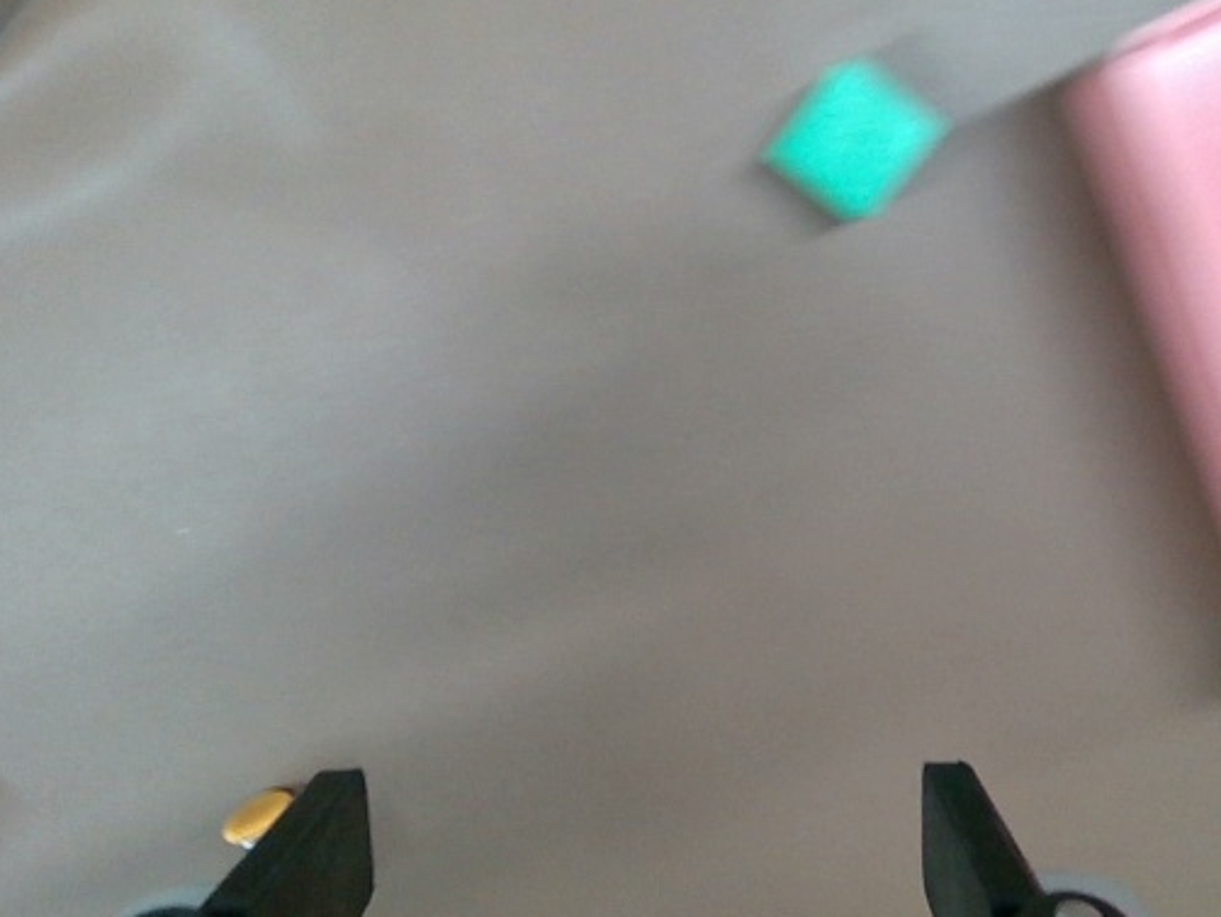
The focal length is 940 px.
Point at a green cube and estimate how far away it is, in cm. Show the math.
Pixel: (862, 132)
Endpoints: (805, 100), (906, 181)
Size in the image = √((906 - 805)² + (181 - 100)²) = 129 px
True size ≈ 5.3 cm
Depth = focal length · true size / size in the image = 940 · 5.3 / 129 = 38.6 cm
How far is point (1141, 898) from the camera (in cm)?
53.3
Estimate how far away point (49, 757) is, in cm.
56.9
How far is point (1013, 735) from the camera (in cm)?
51.2
